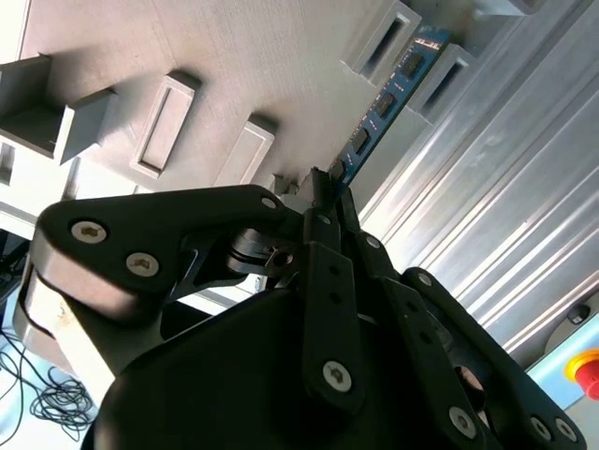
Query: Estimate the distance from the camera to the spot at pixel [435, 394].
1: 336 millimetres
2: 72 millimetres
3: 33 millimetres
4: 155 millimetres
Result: 2: 72 millimetres
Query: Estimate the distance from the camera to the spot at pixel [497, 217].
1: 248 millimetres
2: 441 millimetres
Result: 1: 248 millimetres
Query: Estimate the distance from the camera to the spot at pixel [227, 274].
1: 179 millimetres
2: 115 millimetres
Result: 2: 115 millimetres
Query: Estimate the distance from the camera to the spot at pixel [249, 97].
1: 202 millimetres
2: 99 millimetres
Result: 1: 202 millimetres
